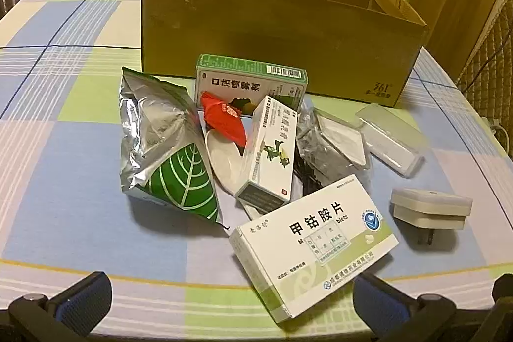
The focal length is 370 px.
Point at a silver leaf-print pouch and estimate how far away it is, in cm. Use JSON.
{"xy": [167, 152], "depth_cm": 28.4}
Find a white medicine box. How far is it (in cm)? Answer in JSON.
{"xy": [313, 244], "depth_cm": 25.6}
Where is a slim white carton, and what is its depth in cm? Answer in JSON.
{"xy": [269, 155], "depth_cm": 31.7}
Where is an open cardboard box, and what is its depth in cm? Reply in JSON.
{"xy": [276, 19], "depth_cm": 37.3}
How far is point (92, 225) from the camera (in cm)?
28.1
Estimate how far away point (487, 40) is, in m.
0.843
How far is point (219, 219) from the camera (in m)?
0.296
